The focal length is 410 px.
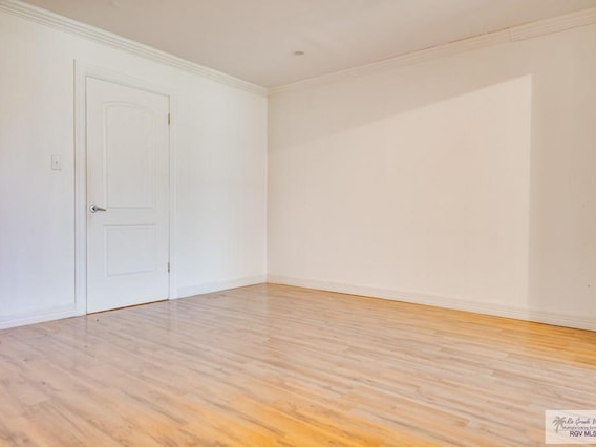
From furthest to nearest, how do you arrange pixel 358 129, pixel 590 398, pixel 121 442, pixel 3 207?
pixel 358 129
pixel 3 207
pixel 590 398
pixel 121 442

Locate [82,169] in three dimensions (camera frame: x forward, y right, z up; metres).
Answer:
(3.50, -1.86, 0.47)

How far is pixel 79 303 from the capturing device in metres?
3.50

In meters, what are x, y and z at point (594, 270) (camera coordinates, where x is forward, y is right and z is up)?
(3.24, 2.30, -0.36)

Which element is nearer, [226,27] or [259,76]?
[226,27]

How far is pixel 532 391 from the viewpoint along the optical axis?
2.08m

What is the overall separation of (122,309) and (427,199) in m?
3.10

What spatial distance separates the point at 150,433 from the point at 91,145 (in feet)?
9.03

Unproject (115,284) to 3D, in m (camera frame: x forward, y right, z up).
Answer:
(3.78, -1.70, -0.57)

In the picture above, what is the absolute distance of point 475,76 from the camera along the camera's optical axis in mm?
3772

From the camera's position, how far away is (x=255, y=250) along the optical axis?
5.26 metres

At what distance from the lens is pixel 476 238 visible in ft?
12.4

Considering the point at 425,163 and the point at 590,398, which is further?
the point at 425,163

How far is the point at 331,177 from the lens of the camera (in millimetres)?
4793

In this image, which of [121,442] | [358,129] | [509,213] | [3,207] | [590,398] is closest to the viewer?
[121,442]

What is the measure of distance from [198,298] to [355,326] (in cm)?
183

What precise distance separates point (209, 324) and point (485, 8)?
328 cm

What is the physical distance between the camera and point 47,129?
10.8 feet

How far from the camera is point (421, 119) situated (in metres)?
4.10

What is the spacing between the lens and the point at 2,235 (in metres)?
3.05

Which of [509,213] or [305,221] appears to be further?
[305,221]

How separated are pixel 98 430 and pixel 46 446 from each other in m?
0.18

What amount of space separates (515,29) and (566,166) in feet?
4.05
